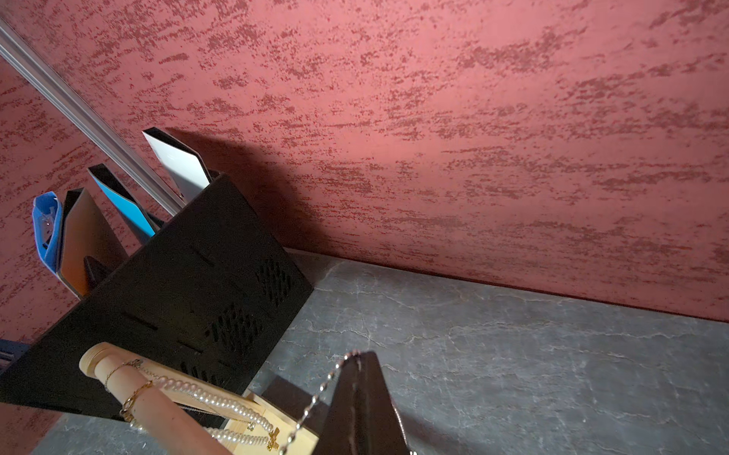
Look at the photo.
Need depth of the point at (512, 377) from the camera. About 32.7 centimetres
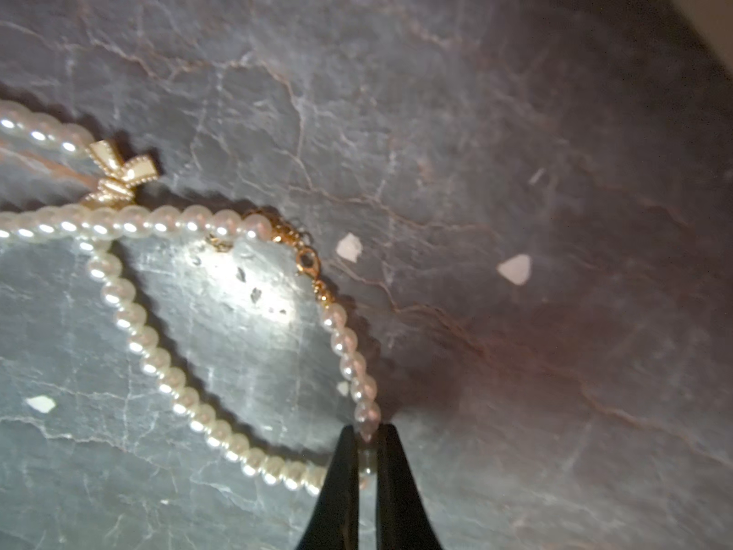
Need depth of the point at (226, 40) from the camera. About 7.4 centimetres
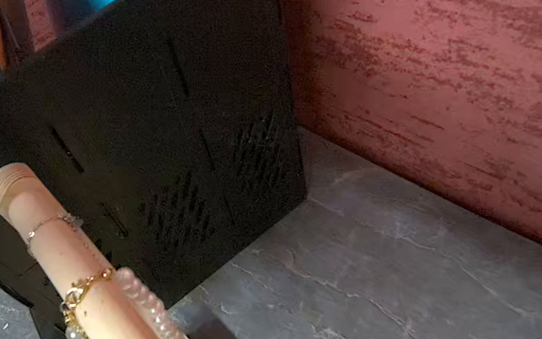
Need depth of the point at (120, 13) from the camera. About 21.8 centimetres
